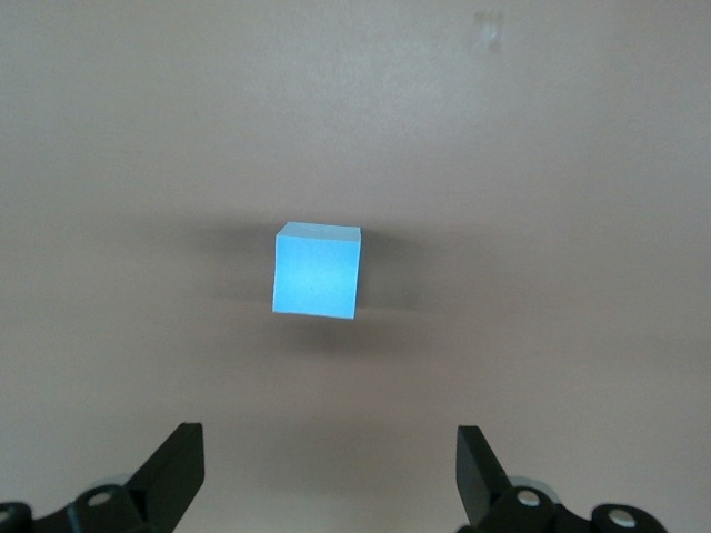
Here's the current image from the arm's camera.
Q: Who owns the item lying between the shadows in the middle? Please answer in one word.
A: Unknown
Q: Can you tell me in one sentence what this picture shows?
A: A light blue cube sits on a plain greyish-beige surface, with two black gripper fingers reaching in from the bottom corners.
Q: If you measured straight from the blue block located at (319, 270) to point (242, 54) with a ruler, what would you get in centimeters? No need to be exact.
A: 18
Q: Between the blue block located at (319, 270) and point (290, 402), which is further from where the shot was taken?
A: point (290, 402)
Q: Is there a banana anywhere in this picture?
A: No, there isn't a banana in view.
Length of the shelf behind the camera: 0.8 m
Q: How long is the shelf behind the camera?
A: The shelf behind the camera is 0.8 m long.
